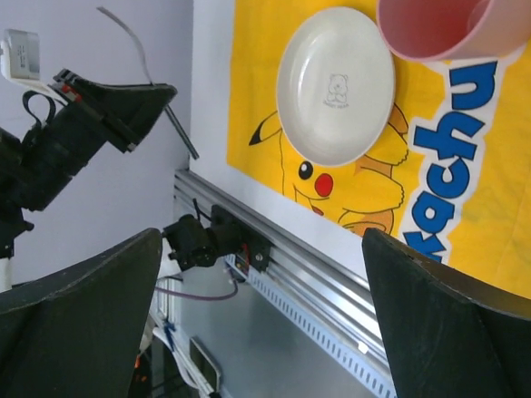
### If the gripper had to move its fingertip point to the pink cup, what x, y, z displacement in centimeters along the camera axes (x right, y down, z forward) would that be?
(15.2, -17.1, 15.7)

